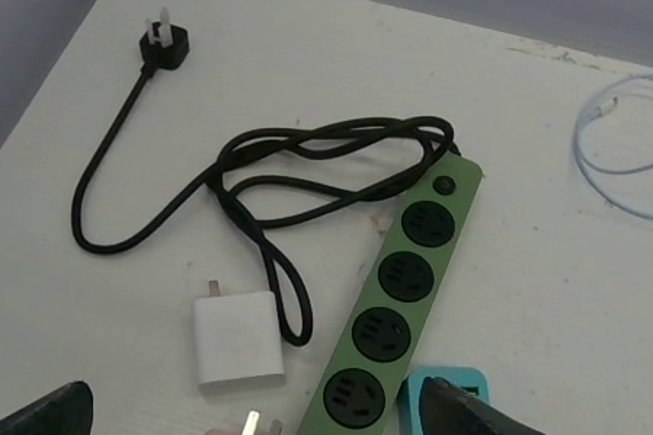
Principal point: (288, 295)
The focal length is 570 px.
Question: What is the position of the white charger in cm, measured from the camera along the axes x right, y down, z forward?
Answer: -3.0, 2.9, 34.8

